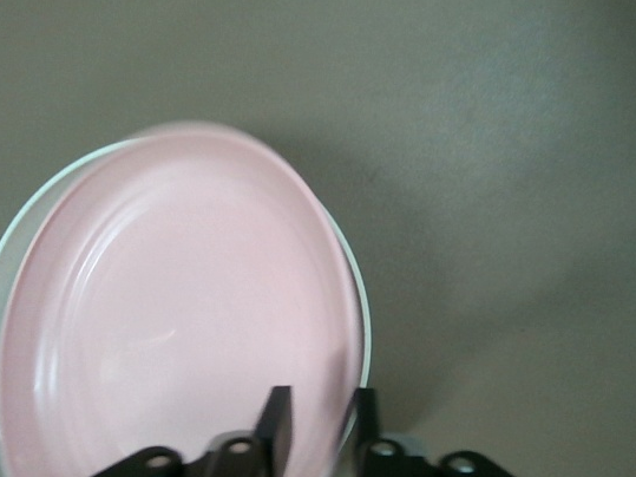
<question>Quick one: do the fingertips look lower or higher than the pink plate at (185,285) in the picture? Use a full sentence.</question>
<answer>In the picture, the fingertips appear lower than the pink plate at (185,285).</answer>
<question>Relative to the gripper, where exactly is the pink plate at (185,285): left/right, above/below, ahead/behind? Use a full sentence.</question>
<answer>Your fingertips get to the pink plate if you move the hand 2.6 inches left, 1.8 inches up and 1.9 inches forward.</answer>
